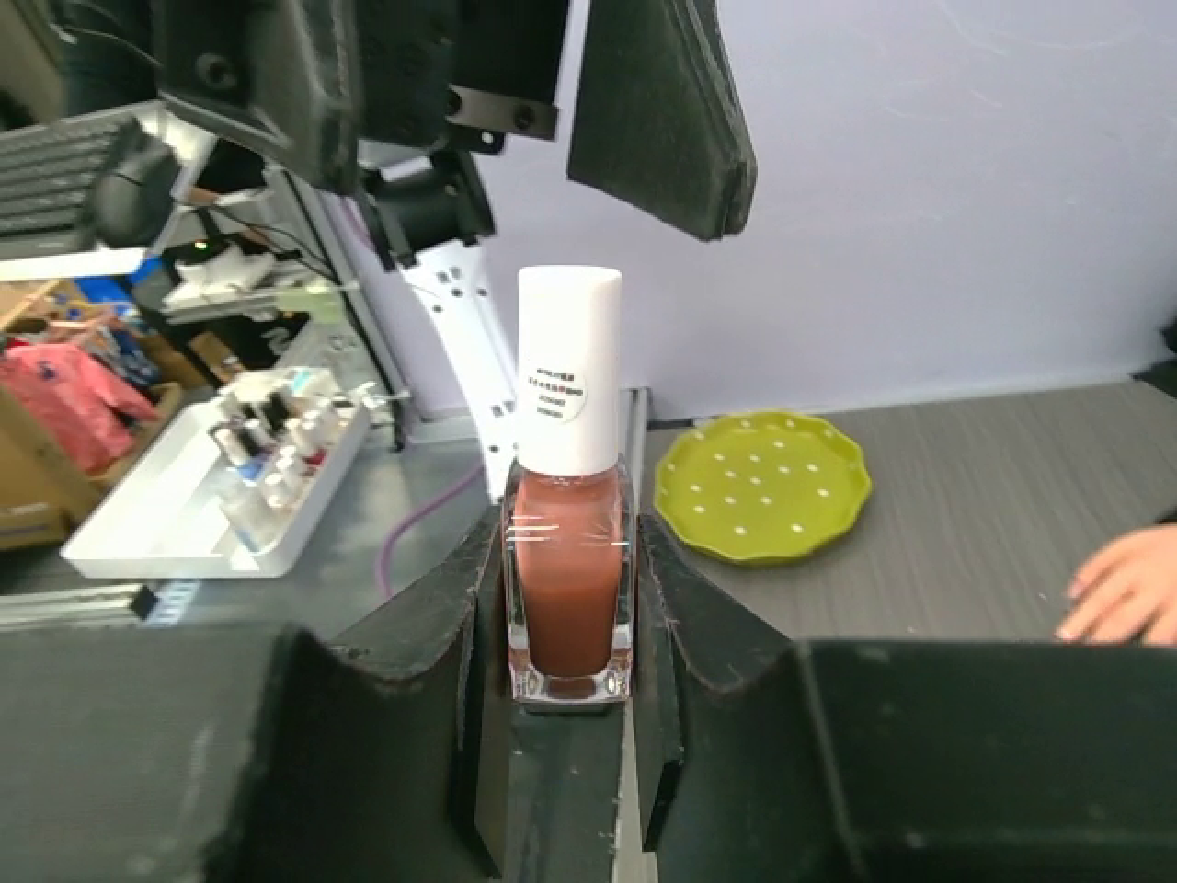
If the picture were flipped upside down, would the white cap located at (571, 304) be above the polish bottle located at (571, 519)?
no
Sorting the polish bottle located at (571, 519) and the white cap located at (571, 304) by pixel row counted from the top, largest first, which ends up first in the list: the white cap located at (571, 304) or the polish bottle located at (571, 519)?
the polish bottle
